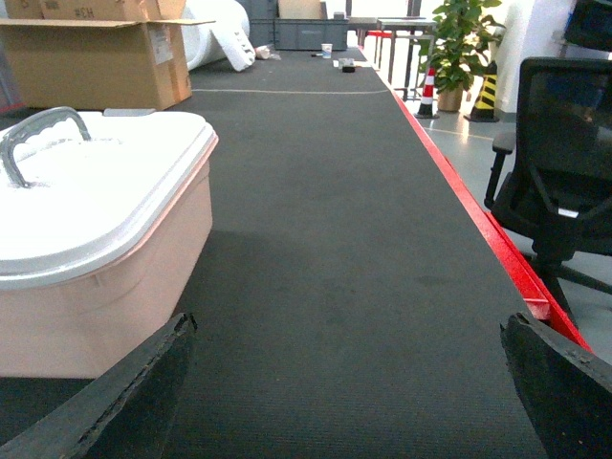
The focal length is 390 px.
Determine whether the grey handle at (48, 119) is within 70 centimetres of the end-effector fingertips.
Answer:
yes
